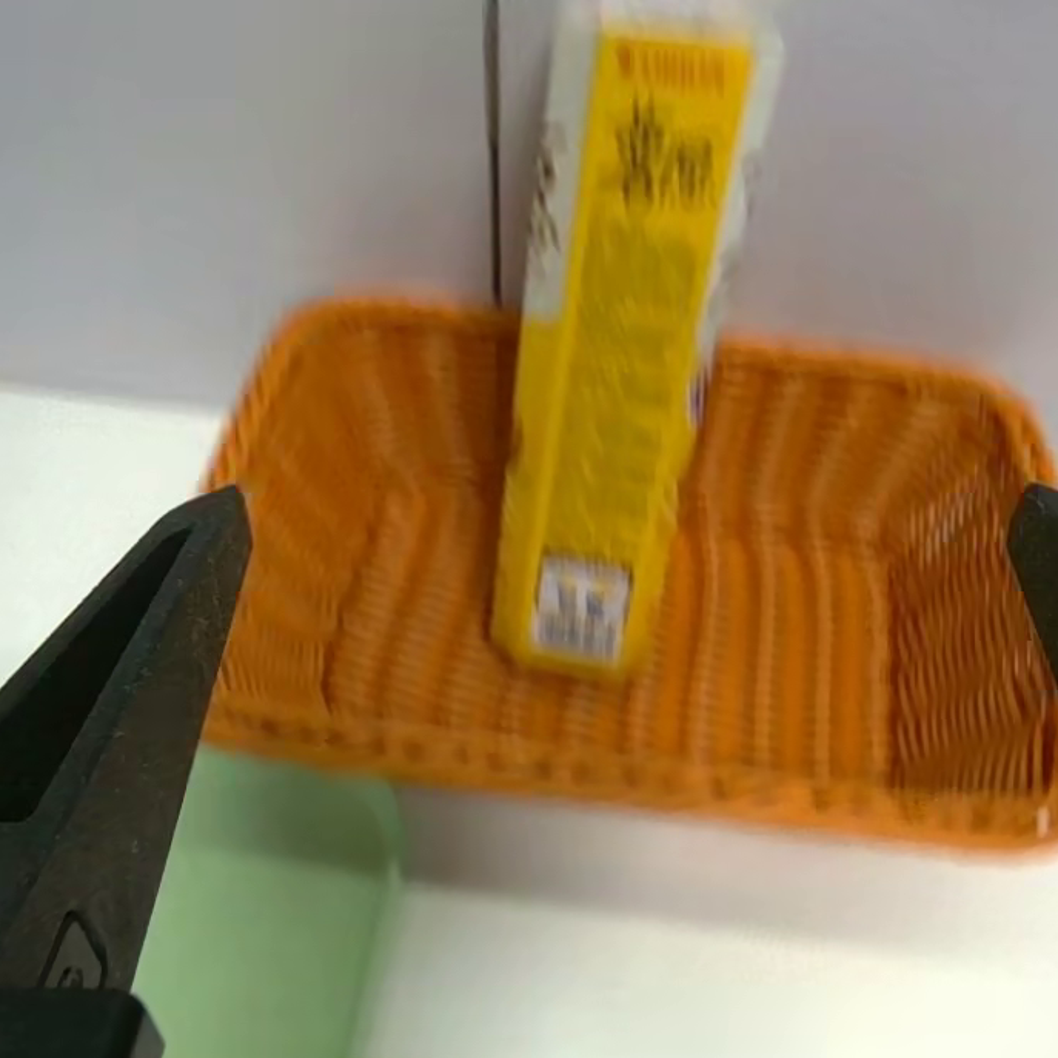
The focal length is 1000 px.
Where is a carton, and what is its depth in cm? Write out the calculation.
Pixel: (626, 356)
Endpoints: (520, 313), (711, 347)
Size in pixels = sqrt((711 - 520)^2 + (347 - 313)^2) = 194 px
True size ≈ 5.8 cm
Distance from the camera = focal length * true size / size in pixels = 1000 * 5.8 / 194 = 29.9 cm
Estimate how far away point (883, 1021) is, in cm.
33.6
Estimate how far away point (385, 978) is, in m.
0.340
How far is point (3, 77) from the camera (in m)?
0.358
